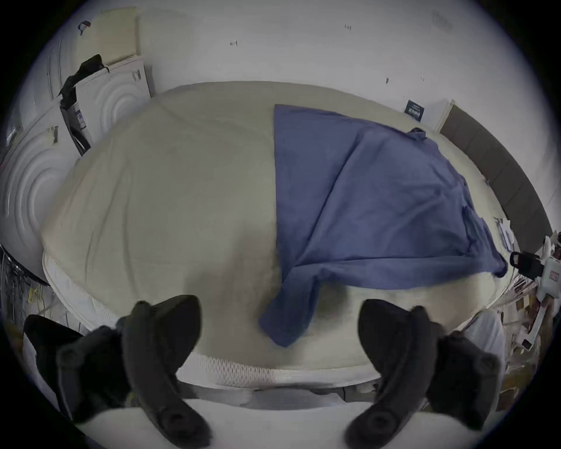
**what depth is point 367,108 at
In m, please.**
0.542 m

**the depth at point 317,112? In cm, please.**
35.5 cm

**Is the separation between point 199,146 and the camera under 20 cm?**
no

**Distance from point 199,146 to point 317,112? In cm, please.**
29.9 cm

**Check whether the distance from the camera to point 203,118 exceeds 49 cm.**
no

